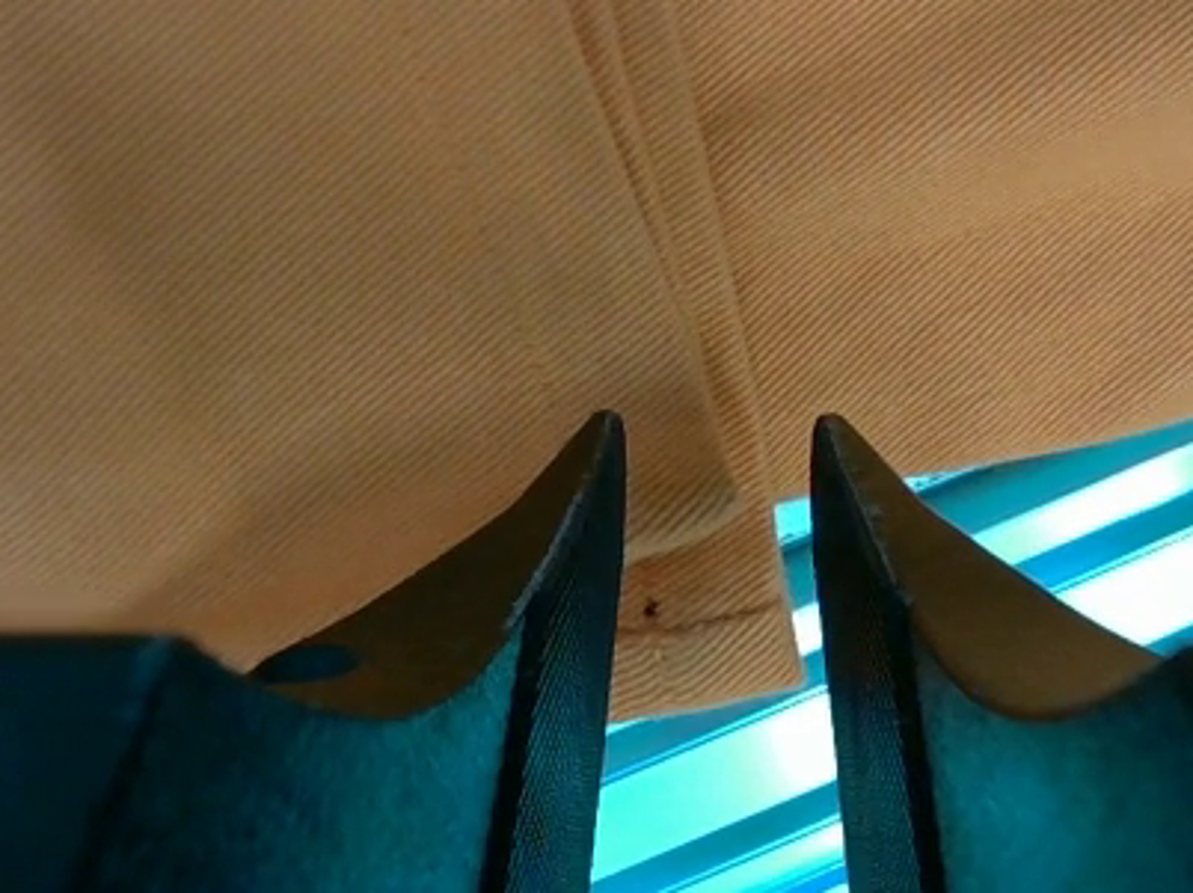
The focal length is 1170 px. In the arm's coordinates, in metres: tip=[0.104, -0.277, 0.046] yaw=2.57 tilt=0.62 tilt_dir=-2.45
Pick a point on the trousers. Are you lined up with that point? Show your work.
Trousers: pixel (1063, 10)
Spot straight below the gripper: (693, 416)
Gap right in the picture ≈ 0.055 m
Gap up in the picture ≈ 0.055 m
Picture right, in the arm's axes = (cos(yaw), sin(yaw)) = (cos(2.57), sin(2.57)) = (-0.841, 0.541)
Picture up, in the arm's axes = (-sin(yaw), cos(yaw)) = (-0.541, -0.841)
Move = gap right * picture right + gap up * picture up = 0.055 * (-0.841, 0.541) + 0.055 * (-0.541, -0.841) = (-0.076, -0.016) m
Goal = tip + move = (0.104, -0.277) + (-0.076, -0.016) = (0.028, -0.293) m
Length of the move = sqrt((-0.076)^2 + (-0.016)^2) = 0.078 m
Lined up (within 0.02 m)? 0.078 >= 0.02, so no
